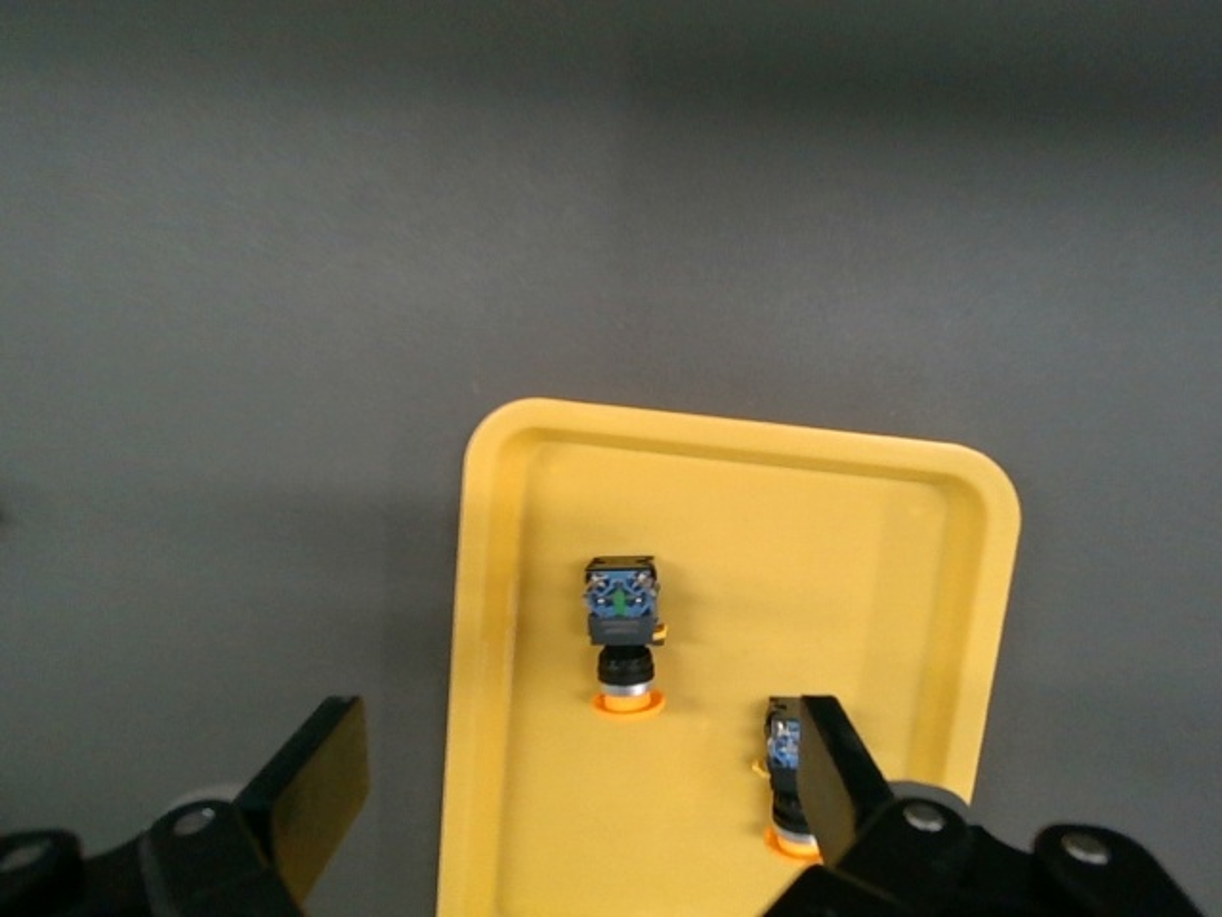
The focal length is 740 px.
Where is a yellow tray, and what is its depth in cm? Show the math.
Pixel: (837, 564)
Opposite edges: (453, 655), (987, 691)
Span in the image = sqrt((987 - 453)**2 + (691 - 655)**2) = 535 px
True span ~ 26.8 cm
Distance from the camera = focal length * true span / span in the image = 740 * 26.8 / 535 = 37.1 cm
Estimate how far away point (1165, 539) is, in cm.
36.2
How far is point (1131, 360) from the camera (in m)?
0.354
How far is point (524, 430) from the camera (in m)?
0.367
